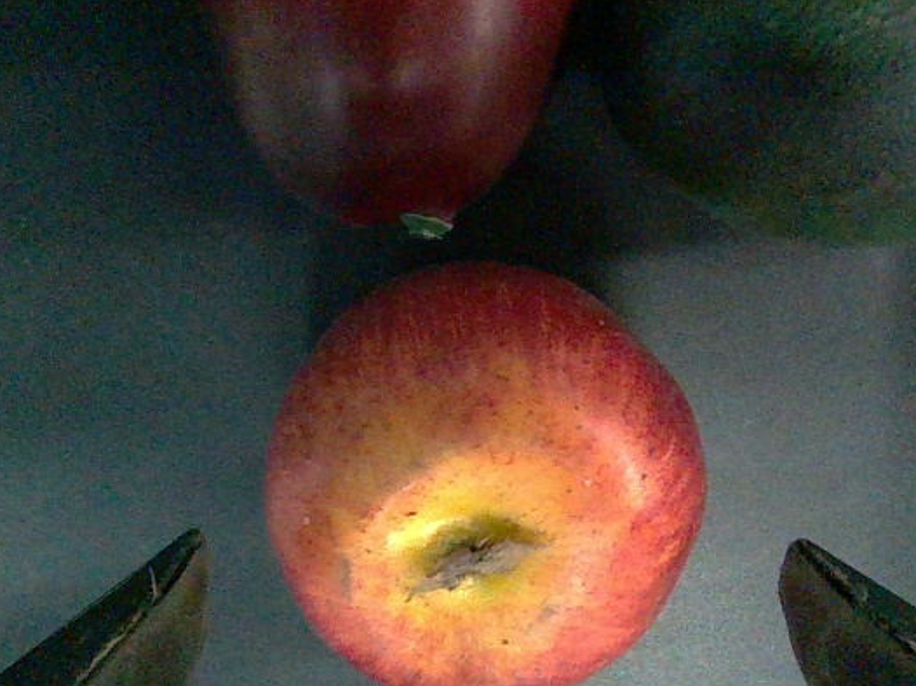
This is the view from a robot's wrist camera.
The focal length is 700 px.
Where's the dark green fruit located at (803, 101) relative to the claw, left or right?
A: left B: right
B: right
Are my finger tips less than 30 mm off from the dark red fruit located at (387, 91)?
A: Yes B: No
B: No
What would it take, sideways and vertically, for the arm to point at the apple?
left by 1 mm, up by 9 mm
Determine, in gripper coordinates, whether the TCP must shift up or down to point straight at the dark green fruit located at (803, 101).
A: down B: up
B: up
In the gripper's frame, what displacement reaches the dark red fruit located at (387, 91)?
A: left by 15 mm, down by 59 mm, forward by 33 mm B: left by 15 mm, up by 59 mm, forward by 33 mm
B: left by 15 mm, up by 59 mm, forward by 33 mm
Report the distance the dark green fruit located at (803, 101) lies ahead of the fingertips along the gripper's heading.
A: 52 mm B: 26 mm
B: 26 mm
